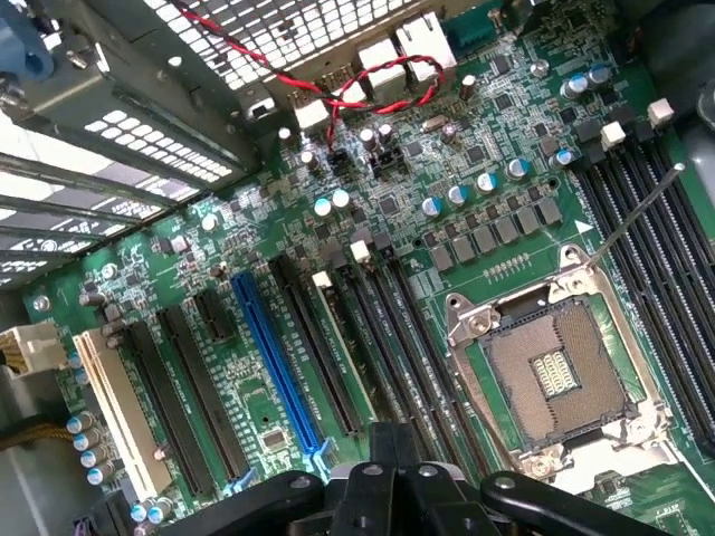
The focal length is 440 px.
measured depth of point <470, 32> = 19.2 centimetres.
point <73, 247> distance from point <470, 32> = 20.9 centimetres.
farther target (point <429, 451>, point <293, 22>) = Point <429, 451>.
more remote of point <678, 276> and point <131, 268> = Point <131, 268>.
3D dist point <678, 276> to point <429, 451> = 13.6 centimetres.
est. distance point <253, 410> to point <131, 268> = 9.5 centimetres.
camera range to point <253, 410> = 21.6 centimetres.
